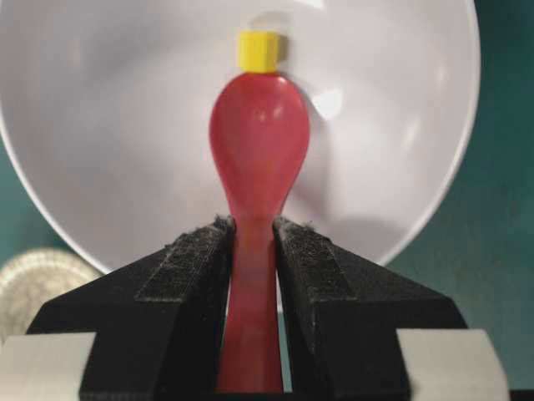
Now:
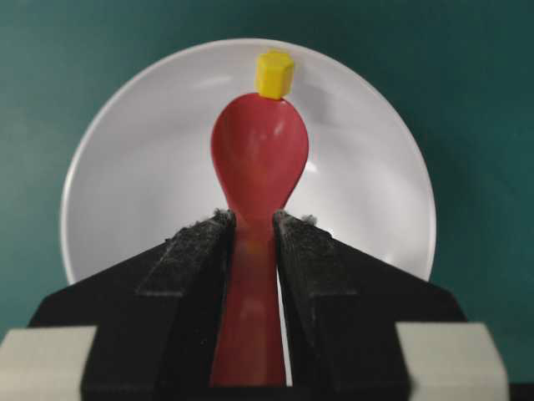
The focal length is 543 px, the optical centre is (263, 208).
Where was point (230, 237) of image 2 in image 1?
on the gripper
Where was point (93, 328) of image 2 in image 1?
on the gripper
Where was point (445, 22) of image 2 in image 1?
out of view
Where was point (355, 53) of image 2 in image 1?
out of view
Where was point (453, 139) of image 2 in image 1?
out of view
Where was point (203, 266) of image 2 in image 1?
on the gripper
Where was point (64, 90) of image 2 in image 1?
out of view
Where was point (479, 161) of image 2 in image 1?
out of view
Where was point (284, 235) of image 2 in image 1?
on the gripper
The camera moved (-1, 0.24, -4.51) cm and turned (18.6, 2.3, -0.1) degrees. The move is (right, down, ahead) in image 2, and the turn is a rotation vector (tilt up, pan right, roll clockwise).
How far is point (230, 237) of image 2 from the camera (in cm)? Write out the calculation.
Same point in image 1: it moves with the camera, so can't triangulate
Estimated depth ≈ 13.8 cm
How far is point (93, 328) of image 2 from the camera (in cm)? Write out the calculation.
Same point in image 1: it moves with the camera, so can't triangulate
Estimated depth ≈ 7.8 cm
